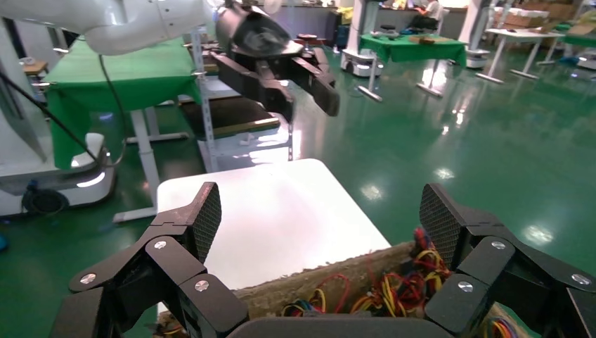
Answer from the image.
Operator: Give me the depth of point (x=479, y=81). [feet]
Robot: roughly 14.5 ft
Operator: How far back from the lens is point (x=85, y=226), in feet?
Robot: roughly 5.5 ft
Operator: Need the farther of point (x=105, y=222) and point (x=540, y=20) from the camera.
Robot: point (x=540, y=20)
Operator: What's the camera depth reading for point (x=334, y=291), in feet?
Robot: roughly 1.4 ft
